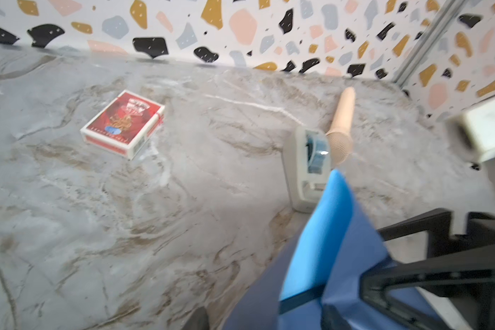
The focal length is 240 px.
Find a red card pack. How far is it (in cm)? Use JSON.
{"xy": [123, 124], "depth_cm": 30.0}
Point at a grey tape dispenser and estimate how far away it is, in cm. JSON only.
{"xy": [308, 168], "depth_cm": 32.9}
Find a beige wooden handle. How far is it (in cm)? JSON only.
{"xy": [340, 128], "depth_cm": 39.0}
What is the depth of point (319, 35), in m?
0.535
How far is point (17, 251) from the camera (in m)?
0.213
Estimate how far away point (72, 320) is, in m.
0.198
